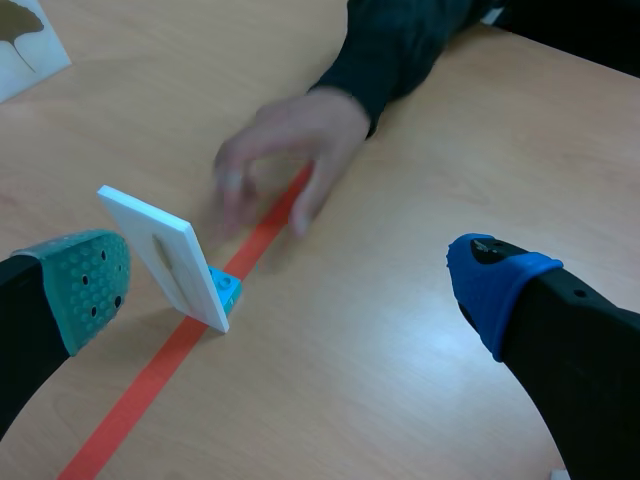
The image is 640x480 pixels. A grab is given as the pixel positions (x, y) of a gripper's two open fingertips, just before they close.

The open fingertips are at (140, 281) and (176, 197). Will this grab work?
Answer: Yes

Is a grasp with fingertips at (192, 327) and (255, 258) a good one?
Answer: No

